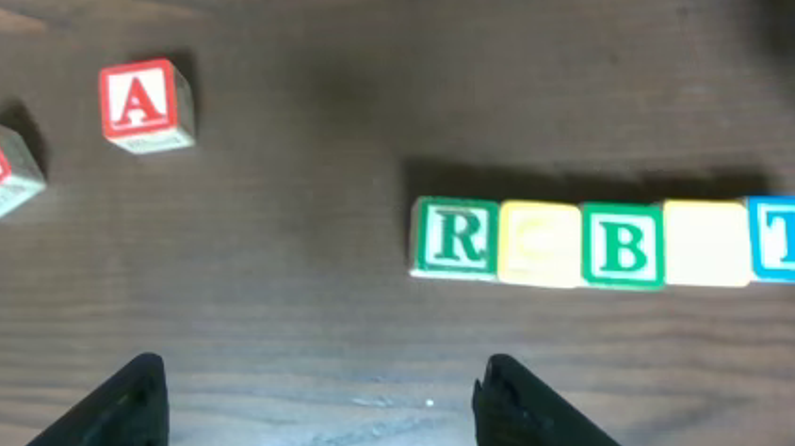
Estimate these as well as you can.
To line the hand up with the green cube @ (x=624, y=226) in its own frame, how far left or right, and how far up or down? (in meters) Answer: right by 0.115 m and down by 0.045 m
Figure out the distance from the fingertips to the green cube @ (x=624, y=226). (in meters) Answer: ~0.175 m
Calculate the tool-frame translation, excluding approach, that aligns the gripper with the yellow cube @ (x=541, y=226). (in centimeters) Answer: right by 8.4 cm and down by 4.6 cm
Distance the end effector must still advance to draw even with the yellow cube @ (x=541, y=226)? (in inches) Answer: ~4.9 in
